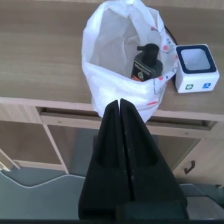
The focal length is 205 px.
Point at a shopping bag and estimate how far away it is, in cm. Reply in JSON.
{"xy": [104, 78], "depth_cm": 44.1}
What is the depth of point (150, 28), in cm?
57.0
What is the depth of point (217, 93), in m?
0.539
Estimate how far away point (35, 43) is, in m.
0.643
